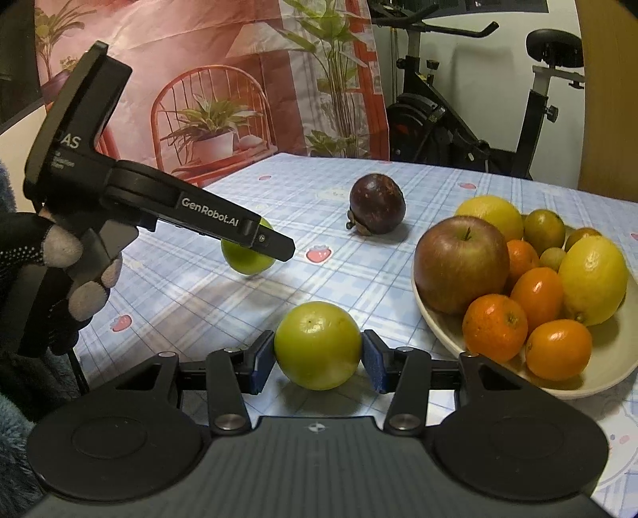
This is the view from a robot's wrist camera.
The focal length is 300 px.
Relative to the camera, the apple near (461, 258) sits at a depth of 15.6 centimeters.
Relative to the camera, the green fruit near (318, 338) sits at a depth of 12.1 centimeters.
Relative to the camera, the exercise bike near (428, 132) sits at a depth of 102.5 centimeters.
